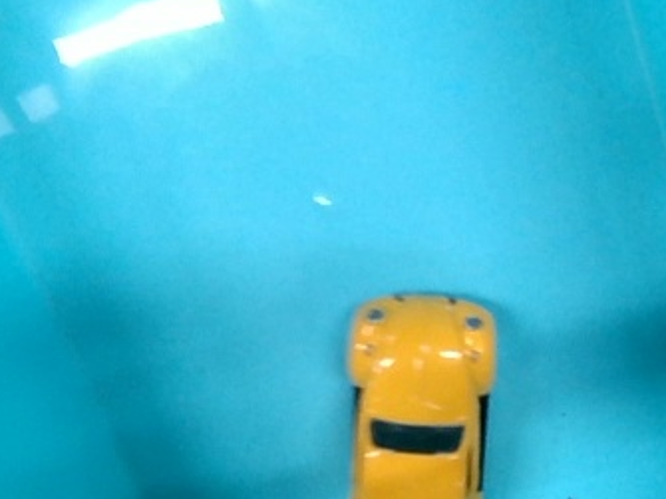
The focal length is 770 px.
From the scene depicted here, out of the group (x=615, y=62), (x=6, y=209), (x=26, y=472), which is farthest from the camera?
(x=6, y=209)

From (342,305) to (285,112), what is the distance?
67mm

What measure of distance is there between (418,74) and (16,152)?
0.443 ft

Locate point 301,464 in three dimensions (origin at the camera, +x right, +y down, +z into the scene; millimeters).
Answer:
(-11, 79, 283)

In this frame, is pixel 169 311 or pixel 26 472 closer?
pixel 26 472

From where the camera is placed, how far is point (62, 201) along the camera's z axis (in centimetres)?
27.2

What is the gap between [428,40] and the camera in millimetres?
239

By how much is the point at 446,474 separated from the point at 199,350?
9.8cm

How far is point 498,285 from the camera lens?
0.833 ft

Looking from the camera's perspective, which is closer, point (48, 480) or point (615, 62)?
point (615, 62)

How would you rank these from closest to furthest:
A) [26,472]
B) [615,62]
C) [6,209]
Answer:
[615,62] → [26,472] → [6,209]

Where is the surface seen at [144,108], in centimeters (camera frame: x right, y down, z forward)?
(-6.0, -4.5, 26.0)

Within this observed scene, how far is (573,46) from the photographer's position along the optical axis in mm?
230

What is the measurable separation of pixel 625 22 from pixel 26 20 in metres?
0.187

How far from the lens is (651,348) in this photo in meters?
0.249

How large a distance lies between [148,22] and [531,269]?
0.146m

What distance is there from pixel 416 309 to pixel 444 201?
0.036 metres

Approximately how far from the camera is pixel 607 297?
0.248 meters

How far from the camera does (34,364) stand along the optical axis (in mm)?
268

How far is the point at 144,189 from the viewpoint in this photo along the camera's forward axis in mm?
267

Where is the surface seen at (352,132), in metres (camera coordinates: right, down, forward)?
(0.007, -0.038, 0.250)

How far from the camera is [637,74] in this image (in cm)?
22.7

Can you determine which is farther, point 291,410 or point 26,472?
point 291,410
